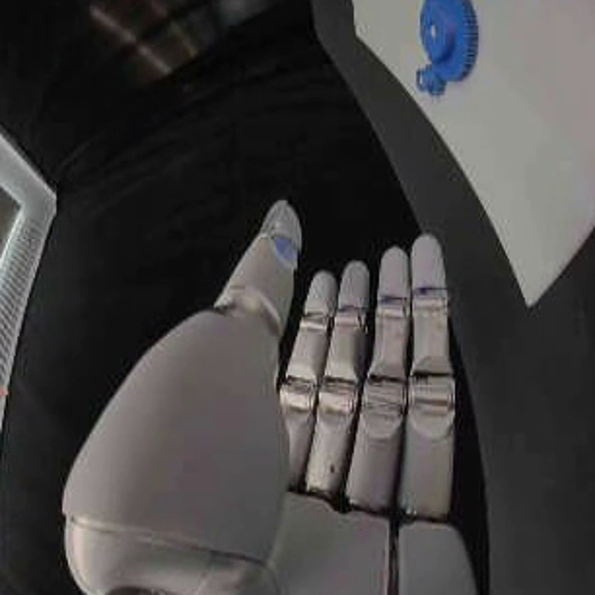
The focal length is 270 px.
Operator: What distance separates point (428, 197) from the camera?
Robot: About 27.3 cm.
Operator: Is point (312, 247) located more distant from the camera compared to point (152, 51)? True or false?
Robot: False
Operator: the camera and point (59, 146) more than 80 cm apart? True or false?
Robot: True
